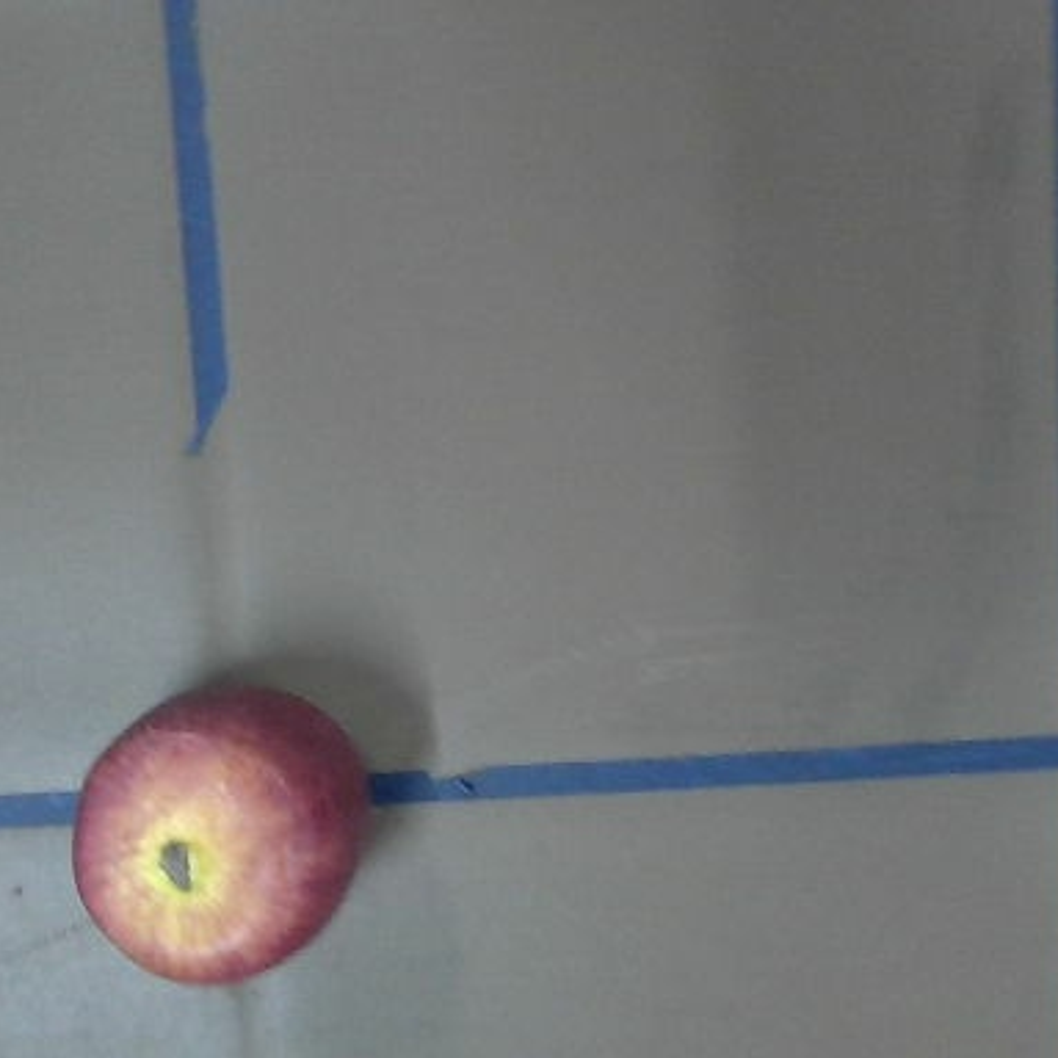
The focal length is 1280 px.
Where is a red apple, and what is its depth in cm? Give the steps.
Pixel: (227, 808)
Opposite edges: (220, 689), (220, 982)
Apparent span = 982 - 689 = 293 px
Physical span: about 7.4 cm
Distance = focal length * physical span / apparent span = 1280 * 7.4 / 293 = 32.3 cm
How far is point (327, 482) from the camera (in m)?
0.36
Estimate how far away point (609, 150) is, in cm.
35.2
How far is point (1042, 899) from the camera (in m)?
0.37
